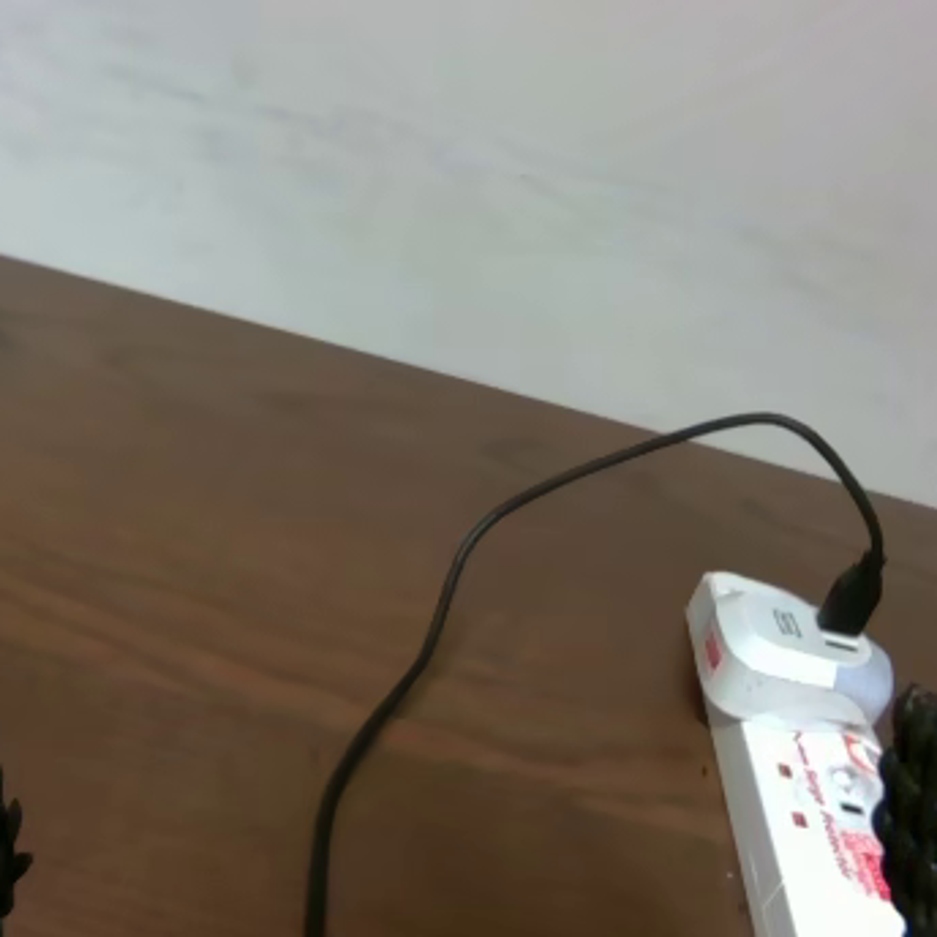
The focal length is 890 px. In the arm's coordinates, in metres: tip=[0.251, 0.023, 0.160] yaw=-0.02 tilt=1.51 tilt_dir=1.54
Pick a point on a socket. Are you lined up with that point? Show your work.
Socket: at (802, 815)
Going straight down, the gripper lands: below the picture
Error right in the picture: about 0.158 m
Error up in the picture: about 0.142 m
Picture right, in the arm's axes = (cos(yaw), sin(yaw)) = (cos(-0.02), sin(-0.02)) = (1.000, -0.020)
Picture up, in the arm's axes = (-sin(yaw), cos(yaw)) = (0.020, 1.000)
Move = error right * picture right + error up * picture up = 0.158 * (1.000, -0.020) + 0.142 * (0.020, 1.000) = (0.161, 0.139) m
Goal = tip + move = (0.251, 0.023) + (0.161, 0.139) = (0.412, 0.162) m
Length of the move = sqrt(0.161^2 + 0.139^2) = 0.213 m
Lined up (within 0.02 m)? 0.213 >= 0.02, so no
